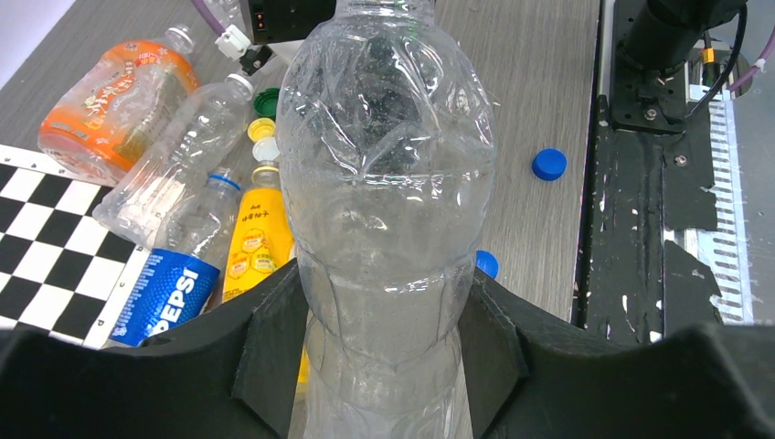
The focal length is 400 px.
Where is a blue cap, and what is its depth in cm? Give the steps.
Pixel: (550, 164)
Edge pixels: (542, 179), (556, 150)
Apparent size = sqrt((556 - 542)^2 + (179 - 150)^2) = 32 px
True size: about 3.3 cm
Depth = focal length * true size / apparent size = 400 * 3.3 / 32 = 41.2 cm
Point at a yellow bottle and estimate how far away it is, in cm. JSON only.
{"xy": [262, 241], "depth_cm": 31.2}
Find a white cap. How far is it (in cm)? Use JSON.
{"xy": [265, 148], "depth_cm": 40.6}
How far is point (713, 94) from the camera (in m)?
0.38
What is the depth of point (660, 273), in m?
0.34
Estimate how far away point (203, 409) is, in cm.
6.2
